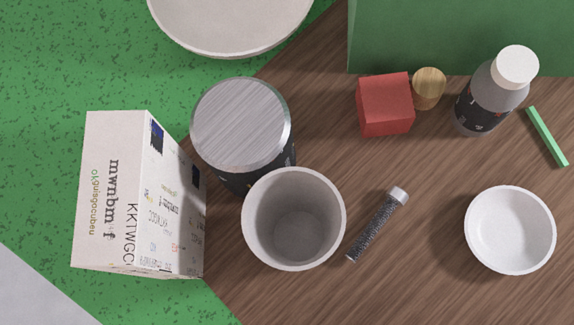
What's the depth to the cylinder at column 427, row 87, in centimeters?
45.2 cm, roughly.
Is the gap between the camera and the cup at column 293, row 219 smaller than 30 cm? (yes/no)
No.
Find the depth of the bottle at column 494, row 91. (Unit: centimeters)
I'd estimate 38.8 cm.
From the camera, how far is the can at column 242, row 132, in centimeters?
It's about 36.6 cm away.
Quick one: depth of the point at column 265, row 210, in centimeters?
Around 40.1 cm.
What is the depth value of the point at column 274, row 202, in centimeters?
I'd estimate 40.9 cm.
